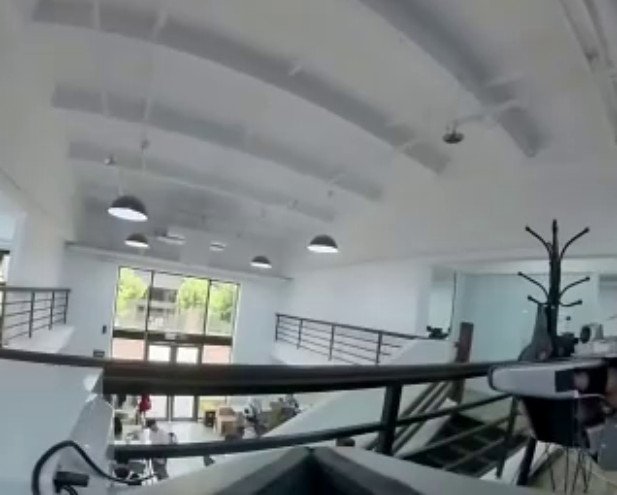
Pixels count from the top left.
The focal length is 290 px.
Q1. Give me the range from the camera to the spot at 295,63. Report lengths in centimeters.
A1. 294.4 cm

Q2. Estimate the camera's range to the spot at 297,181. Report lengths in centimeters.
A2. 528.9 cm

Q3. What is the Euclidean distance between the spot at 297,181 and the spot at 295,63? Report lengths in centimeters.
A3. 246.9 cm

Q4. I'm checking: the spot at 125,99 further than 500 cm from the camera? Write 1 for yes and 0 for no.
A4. 0

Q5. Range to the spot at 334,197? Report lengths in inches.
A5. 224.8 in

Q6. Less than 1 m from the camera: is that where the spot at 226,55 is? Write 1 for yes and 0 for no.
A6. 0

